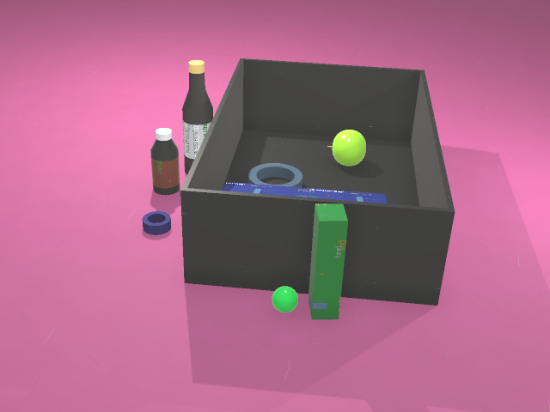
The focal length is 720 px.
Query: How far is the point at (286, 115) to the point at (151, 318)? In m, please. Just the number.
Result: 0.70
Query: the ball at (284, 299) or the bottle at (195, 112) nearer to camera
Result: ball
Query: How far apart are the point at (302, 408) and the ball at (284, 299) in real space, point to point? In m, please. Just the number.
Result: 0.19
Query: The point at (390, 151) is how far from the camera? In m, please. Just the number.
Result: 1.58
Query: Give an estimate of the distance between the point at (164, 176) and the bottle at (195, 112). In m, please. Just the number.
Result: 0.14
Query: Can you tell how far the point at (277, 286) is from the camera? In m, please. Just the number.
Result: 1.13
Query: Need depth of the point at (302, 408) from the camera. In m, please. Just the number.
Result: 0.92
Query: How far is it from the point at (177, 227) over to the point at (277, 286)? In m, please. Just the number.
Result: 0.26
